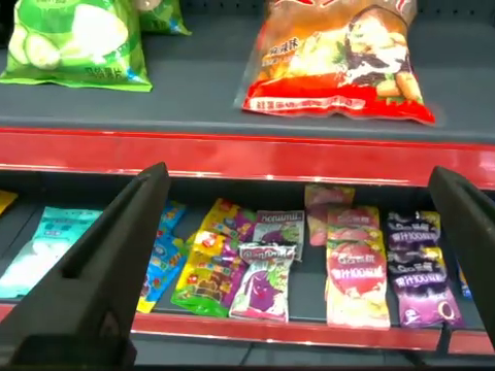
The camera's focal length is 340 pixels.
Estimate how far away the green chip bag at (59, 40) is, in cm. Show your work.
Physical span ≈ 12.7 cm
Edges: (12, 38), (140, 46)
Span in pixels = √((140 − 12)² + (46 − 38)²) = 128 px
Depth = focal length × physical span ÷ span in pixels = 340 × 12.7 ÷ 128 = 33.7 cm
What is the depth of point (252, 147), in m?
0.30
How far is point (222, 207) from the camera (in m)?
0.76
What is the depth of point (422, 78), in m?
0.38
